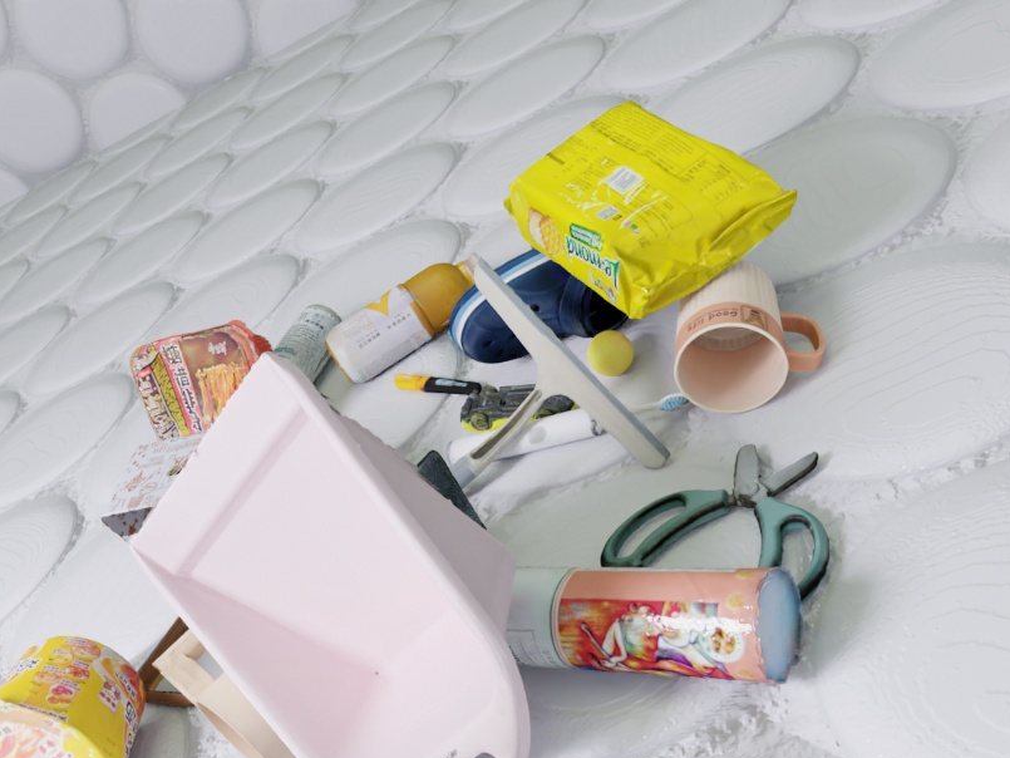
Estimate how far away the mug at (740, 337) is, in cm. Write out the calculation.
Edge pixels: (692, 403), (812, 319)
Real span parallel to the image plane ~ 11.5 cm
Span in pixels = sqrt((812 - 692)**2 + (403 - 319)**2) = 146 px
Focal length ~ 1150 px
Depth = focal length * real span / span in pixels = 1150 * 11.5 / 146 = 90.6 cm
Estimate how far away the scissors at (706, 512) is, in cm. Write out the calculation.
Edge pixels: (609, 536), (826, 572)
Real span parallel to the image plane ~ 15.1 cm
Span in pixels = sqrt((826 - 609)**2 + (572 - 536)**2) = 220 px
Depth = focal length * real span / span in pixels = 1150 * 15.1 / 220 = 78.9 cm
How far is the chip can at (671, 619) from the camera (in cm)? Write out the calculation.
Edge pixels: (505, 626), (800, 624)
Real span parallel to the image plane ~ 18.8 cm
Span in pixels = sqrt((800 - 505)**2 + (626 - 624)**2) = 295 px
Depth = focal length * real span / span in pixels = 1150 * 18.8 / 295 = 73.3 cm
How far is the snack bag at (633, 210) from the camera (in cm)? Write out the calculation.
Edge pixels: (562, 141), (733, 266)
Real span parallel to the image plane ~ 17.7 cm
Span in pixels = sqrt((733 - 562)**2 + (266 - 141)**2) = 212 px
Depth = focal length * real span / span in pixels = 1150 * 17.7 / 212 = 96.0 cm
